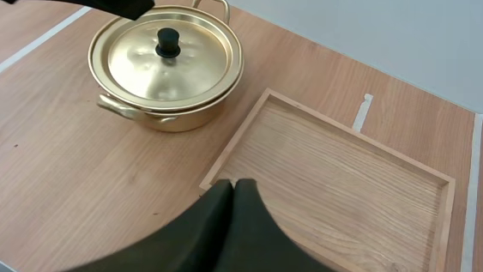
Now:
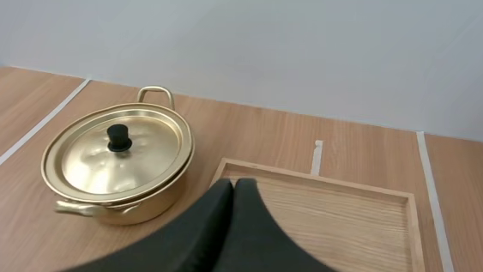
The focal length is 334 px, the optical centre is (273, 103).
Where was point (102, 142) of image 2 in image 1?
[151, 42]
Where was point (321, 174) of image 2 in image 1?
[363, 131]
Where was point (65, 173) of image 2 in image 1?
[110, 66]
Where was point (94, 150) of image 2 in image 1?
[142, 49]
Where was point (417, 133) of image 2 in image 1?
[476, 115]
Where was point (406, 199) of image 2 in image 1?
[445, 182]
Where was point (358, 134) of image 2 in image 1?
[412, 99]
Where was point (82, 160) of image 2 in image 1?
[129, 56]
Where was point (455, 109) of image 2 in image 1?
out of view
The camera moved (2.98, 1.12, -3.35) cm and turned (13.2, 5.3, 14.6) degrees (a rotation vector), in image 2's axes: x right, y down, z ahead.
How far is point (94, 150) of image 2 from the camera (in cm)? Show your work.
Same point in image 1: (142, 49)
Lens distortion: small
Without the rotation = (142, 49) rotated by (-13.2, -5.3, -14.6) degrees = (105, 165)
Disparity in y = 165 - 150 = 15 px
Pixels from centre = 165 - 103 = 62 px
Depth = (focal length × move down - pixels from centre × move ahead) / disparity = (334 × 1.12 - 62 × (-3.35)) / 15 = (374.08 - (-207.7)) / 15 = 581.78 / 15 = 38.8 cm
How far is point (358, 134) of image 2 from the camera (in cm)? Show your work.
Same point in image 1: (412, 99)
Lens distortion: small
Without the rotation = (412, 99) rotated by (-13.2, -5.3, -14.6) degrees = (383, 144)
Disparity in x = 383 - 358 = 25 px
Pixels from centre = 383 - 273 = 110 px
Depth = (focal length × move right - pixels from centre × move ahead) / disparity = (334 × 2.98 - 110 × (-3.35)) / 25 = (995.32 - (-368.5)) / 25 = 1363.82 / 25 = 54.6 cm
